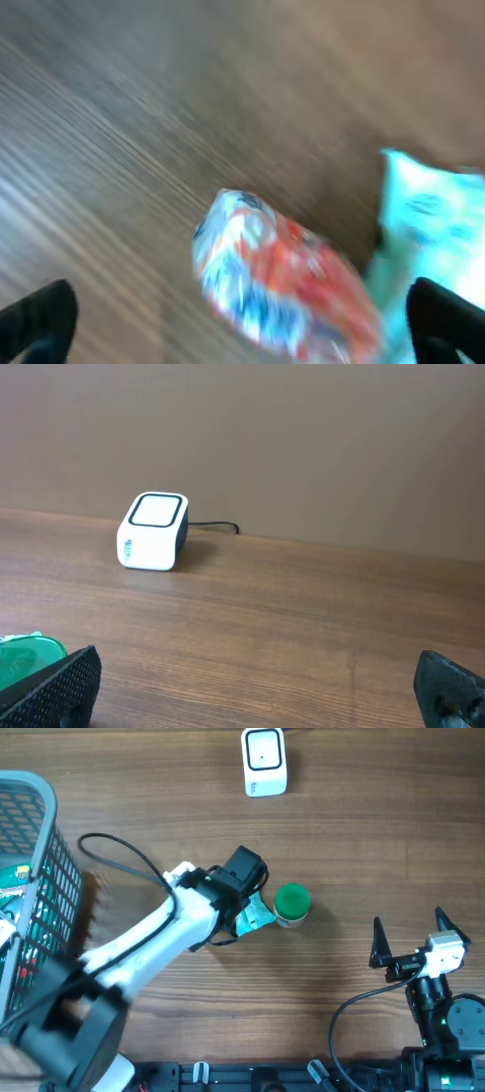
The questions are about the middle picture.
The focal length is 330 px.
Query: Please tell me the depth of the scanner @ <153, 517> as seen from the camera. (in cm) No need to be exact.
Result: 52 centimeters or so.
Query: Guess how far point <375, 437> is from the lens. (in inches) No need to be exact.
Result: Point <375, 437> sits about 21 inches away.
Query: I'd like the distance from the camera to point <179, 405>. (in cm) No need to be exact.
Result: I'd say 57 centimeters.
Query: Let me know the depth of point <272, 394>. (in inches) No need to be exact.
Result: It's roughly 21 inches from the lens.
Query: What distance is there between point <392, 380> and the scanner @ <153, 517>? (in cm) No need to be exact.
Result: Close to 43 centimeters.
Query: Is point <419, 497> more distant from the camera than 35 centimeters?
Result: yes
